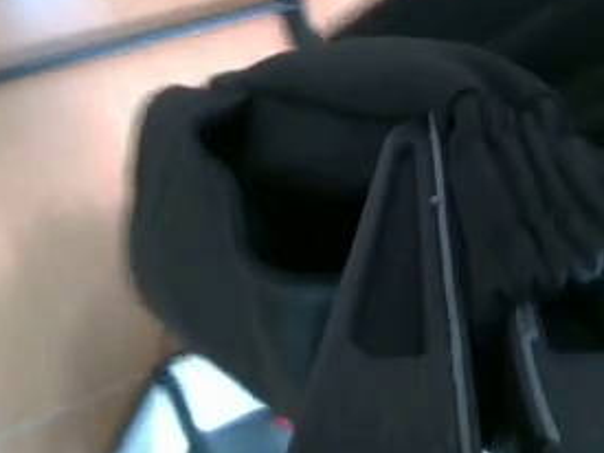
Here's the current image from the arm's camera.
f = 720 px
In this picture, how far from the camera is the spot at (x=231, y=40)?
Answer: I'd estimate 124.5 cm.
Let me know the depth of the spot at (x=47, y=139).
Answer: Close to 116.5 cm.
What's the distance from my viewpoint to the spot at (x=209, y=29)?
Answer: Somewhere near 123.3 cm.
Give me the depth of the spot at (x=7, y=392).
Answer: Estimated at 115.1 cm.
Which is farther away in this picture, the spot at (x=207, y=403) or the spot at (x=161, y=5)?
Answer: The spot at (x=161, y=5) is deeper.
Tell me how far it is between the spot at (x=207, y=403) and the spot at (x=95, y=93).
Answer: My estimate is 52.3 cm.
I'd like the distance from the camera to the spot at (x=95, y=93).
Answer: 118.4 cm.
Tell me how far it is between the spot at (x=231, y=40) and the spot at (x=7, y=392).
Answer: Around 64.6 cm, point to point.
